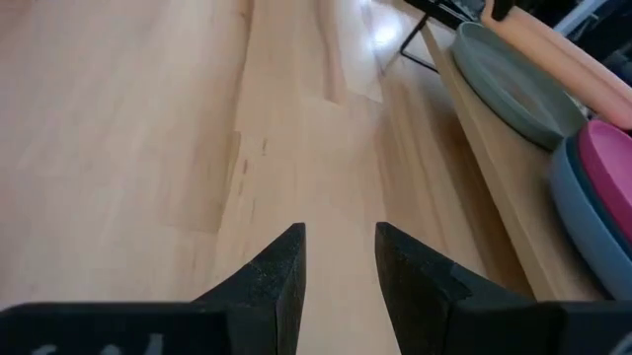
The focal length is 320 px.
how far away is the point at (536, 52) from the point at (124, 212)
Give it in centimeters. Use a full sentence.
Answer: A straight line from the point at (124, 212) to the point at (536, 52) would be 31.9 centimetres long.
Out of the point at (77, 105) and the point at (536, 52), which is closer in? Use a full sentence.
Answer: Between the point at (77, 105) and the point at (536, 52), the one that comes first in depth is the point at (77, 105).
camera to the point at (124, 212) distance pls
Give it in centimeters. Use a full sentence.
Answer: From the viewpoint of this photo, the point at (124, 212) is 14.7 centimetres away.
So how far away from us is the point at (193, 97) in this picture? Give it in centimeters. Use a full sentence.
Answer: The estimated depth of the point at (193, 97) from the camera is 20.5 centimetres.
